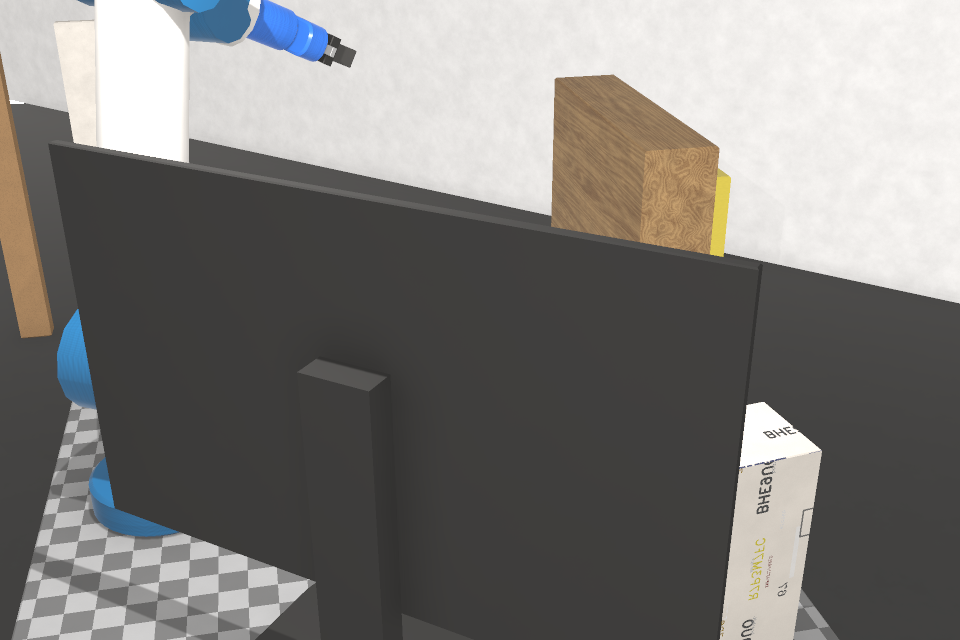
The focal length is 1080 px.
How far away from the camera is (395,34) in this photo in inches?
147.73

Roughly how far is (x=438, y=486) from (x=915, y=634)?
4.592ft

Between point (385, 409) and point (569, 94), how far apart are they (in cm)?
212.5

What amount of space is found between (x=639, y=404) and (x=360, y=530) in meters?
0.224

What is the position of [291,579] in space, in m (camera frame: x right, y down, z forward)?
(-0.164, 0.226, 0.942)

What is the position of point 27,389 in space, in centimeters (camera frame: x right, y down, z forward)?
(-108.5, 16.7, 259.3)

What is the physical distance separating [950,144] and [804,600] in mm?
2294

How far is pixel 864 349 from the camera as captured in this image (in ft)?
9.044

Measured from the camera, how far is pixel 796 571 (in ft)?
2.632

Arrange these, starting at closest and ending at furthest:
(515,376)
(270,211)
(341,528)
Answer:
(515,376), (270,211), (341,528)

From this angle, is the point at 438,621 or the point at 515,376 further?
the point at 438,621

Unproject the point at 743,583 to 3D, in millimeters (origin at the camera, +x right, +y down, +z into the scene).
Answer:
(192, 192, 788)

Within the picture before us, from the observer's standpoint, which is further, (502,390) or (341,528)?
(341,528)

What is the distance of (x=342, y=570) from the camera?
749 mm

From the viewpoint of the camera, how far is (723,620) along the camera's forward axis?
0.797 m

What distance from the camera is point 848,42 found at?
2.919 meters

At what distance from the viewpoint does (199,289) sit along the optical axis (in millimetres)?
747

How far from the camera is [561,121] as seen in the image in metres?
2.800

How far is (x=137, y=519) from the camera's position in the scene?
3.232 ft

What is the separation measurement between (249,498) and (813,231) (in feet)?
8.705

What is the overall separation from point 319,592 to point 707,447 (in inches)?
12.53

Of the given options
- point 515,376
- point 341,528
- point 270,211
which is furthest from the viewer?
point 341,528

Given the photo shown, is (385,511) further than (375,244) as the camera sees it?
Yes
